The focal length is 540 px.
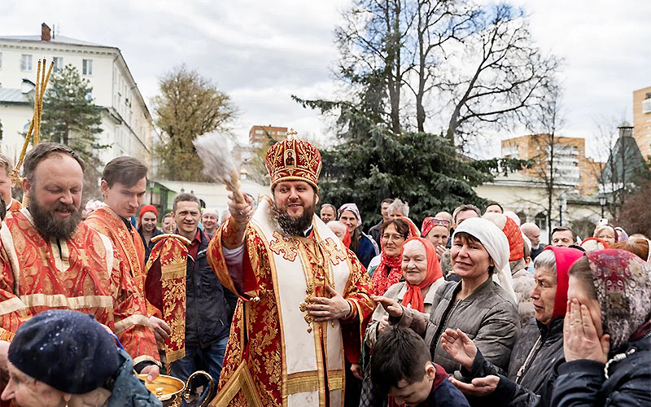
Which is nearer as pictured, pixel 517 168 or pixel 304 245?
pixel 304 245

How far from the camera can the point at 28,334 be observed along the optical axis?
1745mm

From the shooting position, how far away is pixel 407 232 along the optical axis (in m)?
5.22

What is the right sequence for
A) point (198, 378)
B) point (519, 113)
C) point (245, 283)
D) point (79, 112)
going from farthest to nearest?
point (79, 112)
point (519, 113)
point (198, 378)
point (245, 283)

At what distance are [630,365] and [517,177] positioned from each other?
3569 cm

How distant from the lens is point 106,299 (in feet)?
8.78

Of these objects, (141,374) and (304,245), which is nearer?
(141,374)

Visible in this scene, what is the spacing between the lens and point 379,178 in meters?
16.2

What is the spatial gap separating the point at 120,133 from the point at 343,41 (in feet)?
131

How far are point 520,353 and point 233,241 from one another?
1730mm

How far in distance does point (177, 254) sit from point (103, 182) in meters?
1.36

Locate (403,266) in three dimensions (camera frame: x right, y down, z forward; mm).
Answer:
(625, 507, 4336)

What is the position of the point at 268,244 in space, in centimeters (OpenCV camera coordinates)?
(-36, 26, 346)

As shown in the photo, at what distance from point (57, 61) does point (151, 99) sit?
16.8 m

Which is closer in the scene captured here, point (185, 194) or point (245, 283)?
point (245, 283)

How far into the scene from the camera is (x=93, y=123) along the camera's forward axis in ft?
98.0

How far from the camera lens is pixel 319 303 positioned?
132 inches

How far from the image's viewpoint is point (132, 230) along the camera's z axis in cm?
417

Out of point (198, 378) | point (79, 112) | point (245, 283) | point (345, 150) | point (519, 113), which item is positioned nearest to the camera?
point (245, 283)

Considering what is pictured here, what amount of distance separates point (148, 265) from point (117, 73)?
50075mm

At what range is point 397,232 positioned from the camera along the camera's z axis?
16.8 feet

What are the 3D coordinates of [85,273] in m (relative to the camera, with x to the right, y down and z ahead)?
(-1.17, 0.34, 2.63)

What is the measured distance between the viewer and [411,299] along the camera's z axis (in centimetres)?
426
